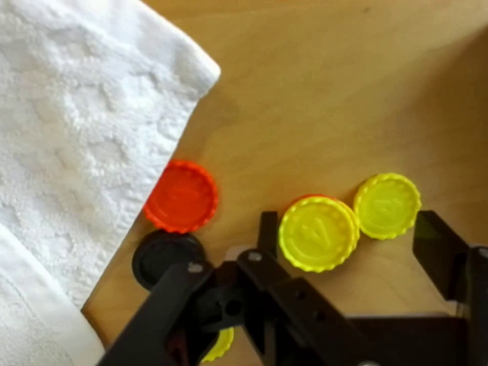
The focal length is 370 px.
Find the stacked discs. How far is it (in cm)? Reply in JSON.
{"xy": [316, 233], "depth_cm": 16.6}
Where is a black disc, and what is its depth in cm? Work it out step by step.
Pixel: (165, 256)
Edges: (132, 270), (197, 239)
Span in the image = √((197 - 132)² + (270 - 239)²) = 72 px
Actual span ≈ 3.1 cm
Distance from the camera = focal length · actual span / span in the image = 370 · 3.1 / 72 = 15.9 cm
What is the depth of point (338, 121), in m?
0.160
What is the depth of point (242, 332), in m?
0.189
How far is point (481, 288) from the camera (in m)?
0.097
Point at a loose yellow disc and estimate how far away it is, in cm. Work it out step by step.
Pixel: (388, 205)
Edges: (357, 220), (417, 190)
Span in the image = √((417 - 357)² + (220 - 190)²) = 67 px
Actual span ≈ 3.1 cm
Distance from the camera = focal length · actual span / span in the image = 370 · 3.1 / 67 = 17.1 cm
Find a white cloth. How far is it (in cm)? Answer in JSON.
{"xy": [66, 127], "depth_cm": 12.5}
